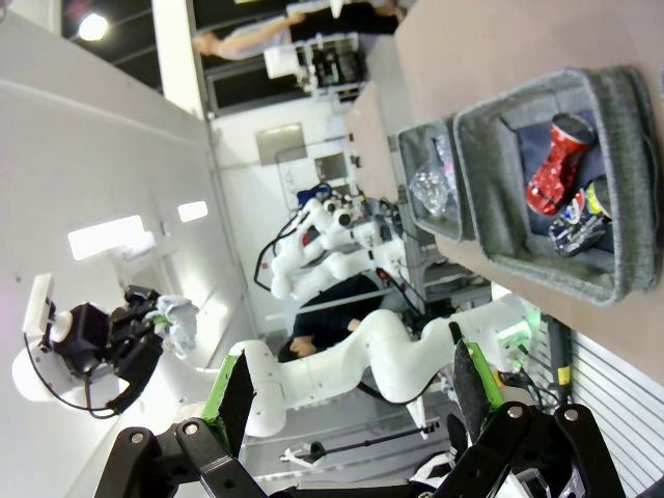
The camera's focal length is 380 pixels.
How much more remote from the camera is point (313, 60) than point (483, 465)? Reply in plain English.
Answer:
Depth-wise, point (313, 60) exceeds point (483, 465) by 174.1 inches.
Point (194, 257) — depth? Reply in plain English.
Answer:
Measured from the camera, point (194, 257) is 159.9 inches away.
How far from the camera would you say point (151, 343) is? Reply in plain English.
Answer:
Point (151, 343) has a depth from the camera of 14.4 inches.
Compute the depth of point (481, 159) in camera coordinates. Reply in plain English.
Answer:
The camera sees point (481, 159) at a depth of 20.3 inches.
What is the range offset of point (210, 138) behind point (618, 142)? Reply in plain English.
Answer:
The range offset of point (210, 138) beyond point (618, 142) is 215.2 inches.
